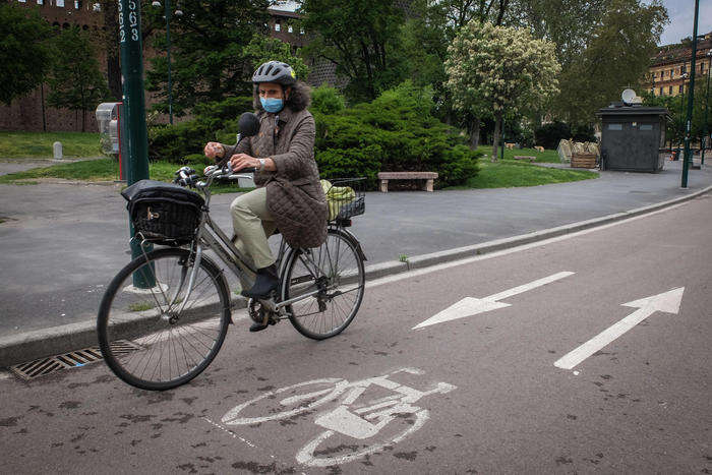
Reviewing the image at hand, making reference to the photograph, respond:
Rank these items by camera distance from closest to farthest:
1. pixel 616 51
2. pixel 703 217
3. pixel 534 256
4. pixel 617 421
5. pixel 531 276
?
pixel 617 421, pixel 531 276, pixel 534 256, pixel 703 217, pixel 616 51

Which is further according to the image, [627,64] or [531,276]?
[627,64]

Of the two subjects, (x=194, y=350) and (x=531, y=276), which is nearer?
(x=194, y=350)

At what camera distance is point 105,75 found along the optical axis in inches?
2197

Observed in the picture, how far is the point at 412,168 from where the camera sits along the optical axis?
1709cm

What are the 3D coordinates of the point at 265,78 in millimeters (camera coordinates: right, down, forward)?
(-587, -1034, 4016)

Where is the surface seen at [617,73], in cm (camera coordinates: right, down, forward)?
(2171, -1357, 5106)

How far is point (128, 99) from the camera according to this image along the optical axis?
17.6ft

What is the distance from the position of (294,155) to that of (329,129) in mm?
11743

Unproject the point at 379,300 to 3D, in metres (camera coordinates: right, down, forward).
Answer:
(0.24, 0.62, 6.08)

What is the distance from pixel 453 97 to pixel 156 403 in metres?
34.9

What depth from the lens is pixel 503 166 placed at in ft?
87.9

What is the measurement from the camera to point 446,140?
17.8 metres

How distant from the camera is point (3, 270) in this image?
21.0 ft

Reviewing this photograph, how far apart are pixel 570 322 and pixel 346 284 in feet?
6.53

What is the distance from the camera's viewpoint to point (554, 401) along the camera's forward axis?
3.65 metres

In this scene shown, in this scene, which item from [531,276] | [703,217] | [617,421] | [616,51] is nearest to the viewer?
[617,421]

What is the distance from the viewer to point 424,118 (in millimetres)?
18375

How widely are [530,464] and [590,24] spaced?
5623 centimetres

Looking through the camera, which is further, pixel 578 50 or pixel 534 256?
pixel 578 50

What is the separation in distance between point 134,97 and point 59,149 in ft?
88.5

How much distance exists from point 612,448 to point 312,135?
8.44ft

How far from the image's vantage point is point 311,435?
319 cm
